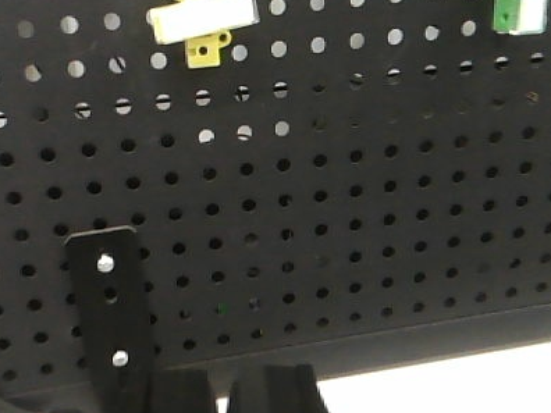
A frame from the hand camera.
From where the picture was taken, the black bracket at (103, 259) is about 287 millimeters away.
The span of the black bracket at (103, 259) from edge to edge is 29 millimeters.
